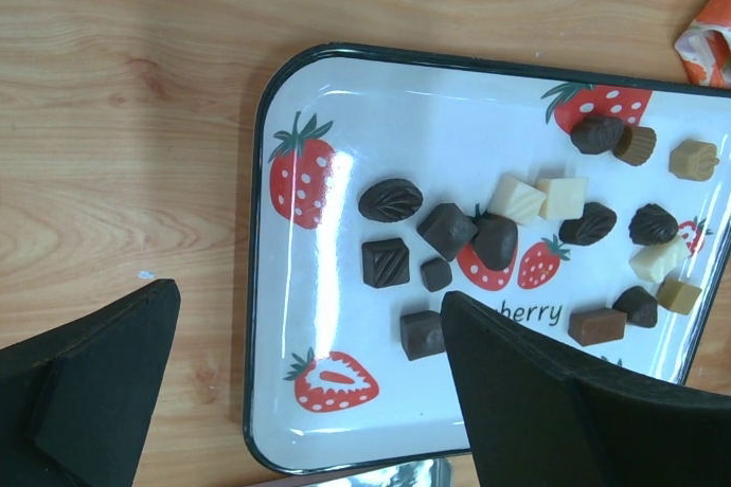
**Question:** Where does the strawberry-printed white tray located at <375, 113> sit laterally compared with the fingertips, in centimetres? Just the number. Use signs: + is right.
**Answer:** +3.5

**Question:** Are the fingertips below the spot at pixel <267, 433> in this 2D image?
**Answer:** no

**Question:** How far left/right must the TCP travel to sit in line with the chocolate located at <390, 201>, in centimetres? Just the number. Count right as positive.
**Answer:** +4.5

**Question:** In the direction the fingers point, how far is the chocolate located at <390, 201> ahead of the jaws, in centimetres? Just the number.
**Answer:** 10.3

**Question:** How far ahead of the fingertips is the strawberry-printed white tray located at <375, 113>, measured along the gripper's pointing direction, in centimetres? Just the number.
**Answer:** 13.7

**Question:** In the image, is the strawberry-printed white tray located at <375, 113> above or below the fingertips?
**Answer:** above

